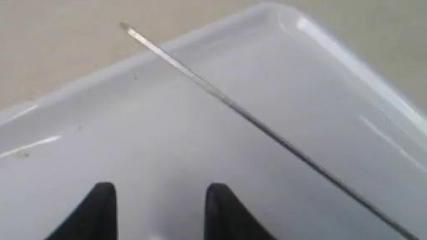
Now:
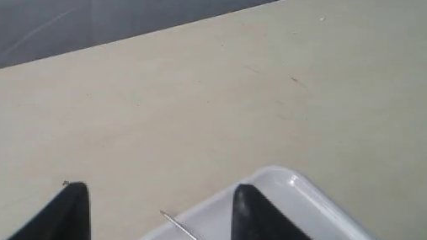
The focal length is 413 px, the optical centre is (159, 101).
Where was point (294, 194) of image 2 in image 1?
[302, 41]
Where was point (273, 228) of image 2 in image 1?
on the gripper
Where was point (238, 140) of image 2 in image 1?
out of view
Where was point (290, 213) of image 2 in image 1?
[302, 66]
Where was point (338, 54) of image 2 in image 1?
out of view
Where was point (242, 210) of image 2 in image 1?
on the gripper
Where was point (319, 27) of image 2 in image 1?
out of view
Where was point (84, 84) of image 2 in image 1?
out of view
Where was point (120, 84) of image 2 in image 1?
out of view
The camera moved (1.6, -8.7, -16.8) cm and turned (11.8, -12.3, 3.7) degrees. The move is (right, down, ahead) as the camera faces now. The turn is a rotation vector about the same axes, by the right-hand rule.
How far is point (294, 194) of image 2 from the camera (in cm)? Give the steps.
In image 1: (302, 41)
Lens distortion: small
Without the rotation = (302, 41) rotated by (-11.8, 12.3, -3.7) degrees = (407, 112)
Parallax in x = 407 - 294 = 113 px
Pixels from centre = 407 - 159 = 248 px
Depth = (focal length * move right - pixels from centre * move ahead) / parallax = (413 * 1.6 - 248 * (-16.8)) / 113 = (660.8 - (-4166.4)) / 113 = 4827.2 / 113 = 42.7 cm
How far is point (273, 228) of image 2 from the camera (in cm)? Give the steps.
In image 1: it moves with the camera, so can't triangulate
Depth by eye ~ 9.0 cm
